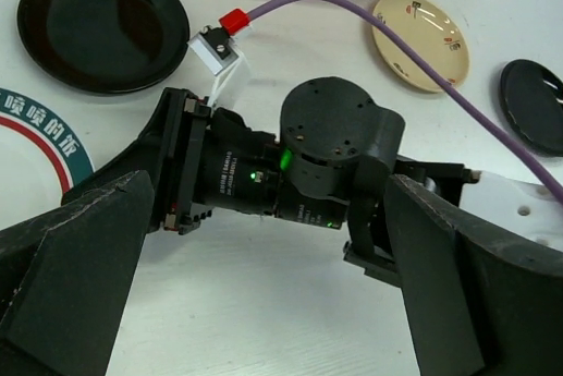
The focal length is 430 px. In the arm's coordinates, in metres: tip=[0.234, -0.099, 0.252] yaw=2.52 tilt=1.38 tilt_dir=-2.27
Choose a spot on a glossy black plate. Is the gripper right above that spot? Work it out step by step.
Glossy black plate: at (105, 26)
Going straight down, the gripper lands at: (163, 279)
Error right in the image ≈ -0.087 m
Error up in the image ≈ 0.222 m
Image right, in the arm's axes = (cos(yaw), sin(yaw)) = (cos(2.52), sin(2.52)) = (-0.813, 0.582)
Image up, in the arm's axes = (-sin(yaw), cos(yaw)) = (-0.582, -0.813)
Move = error right × image right + error up × image up = -0.087 × (-0.813, 0.582) + 0.222 × (-0.582, -0.813) = (-0.058, -0.231) m
Target = tip + move = (0.234, -0.099) + (-0.058, -0.231) = (0.176, -0.330) m
Length of the move = √((-0.058)² + (-0.231)²) = 0.238 m
Lined up (within 0.02 m)? 0.238 ≥ 0.02, so no
